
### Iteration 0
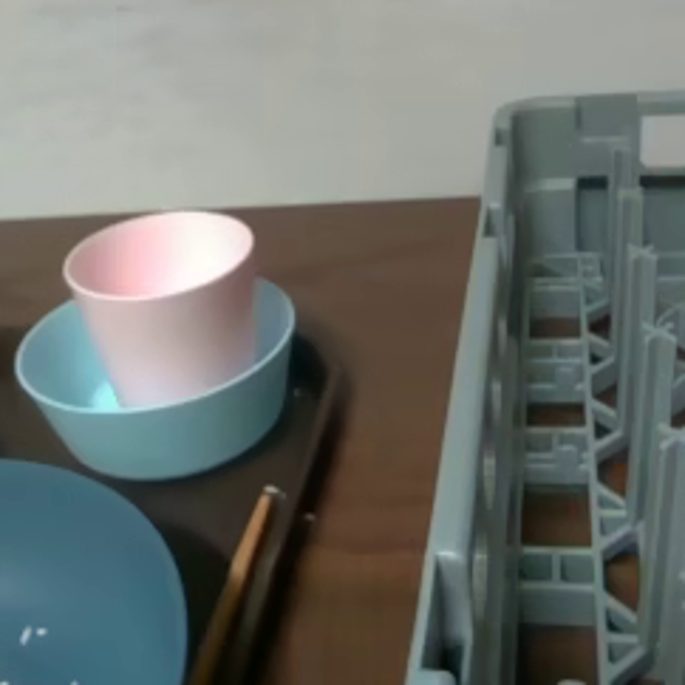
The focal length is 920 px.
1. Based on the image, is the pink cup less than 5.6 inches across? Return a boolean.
true

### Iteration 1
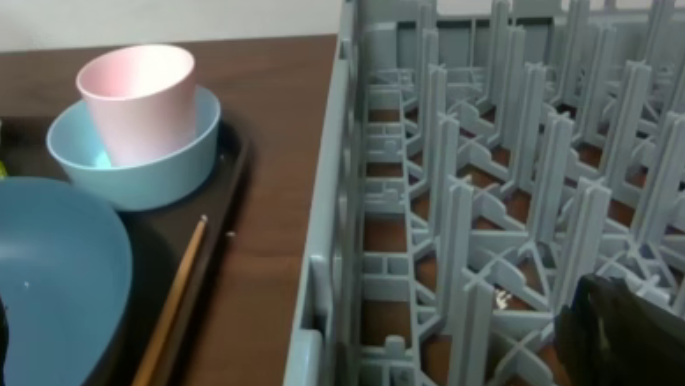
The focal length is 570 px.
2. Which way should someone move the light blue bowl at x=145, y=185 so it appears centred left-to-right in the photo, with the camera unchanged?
right
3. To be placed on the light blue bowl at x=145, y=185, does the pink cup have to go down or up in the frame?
down
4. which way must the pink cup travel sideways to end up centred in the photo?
right
